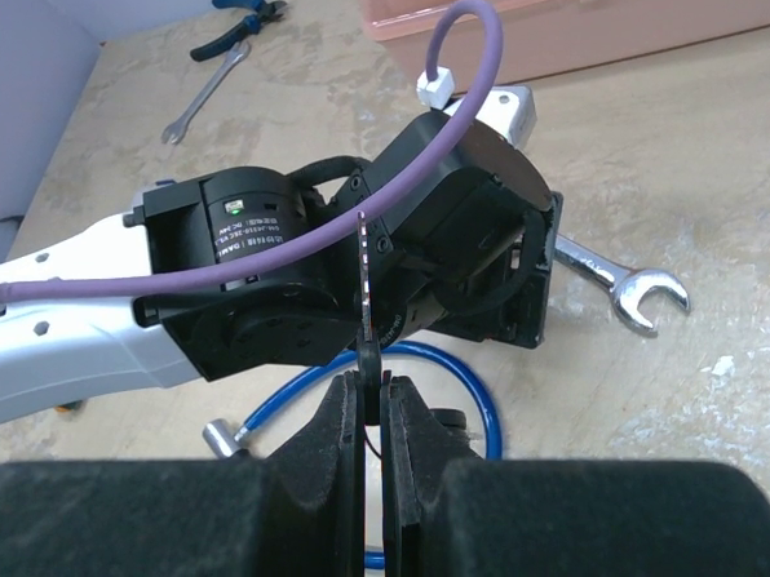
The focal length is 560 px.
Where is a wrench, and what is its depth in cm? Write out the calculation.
Location: (173, 132)
Edges: (167, 142), (247, 43)
Size in pixels = √((247 - 167)² + (142 - 43)²) = 127 px
Real size ≈ 17.1 cm
Distance from the camera = focal length · real size / size in pixels = 560 · 17.1 / 127 = 75.4 cm
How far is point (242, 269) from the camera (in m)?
0.20
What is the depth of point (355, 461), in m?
0.08
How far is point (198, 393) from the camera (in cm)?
54.4
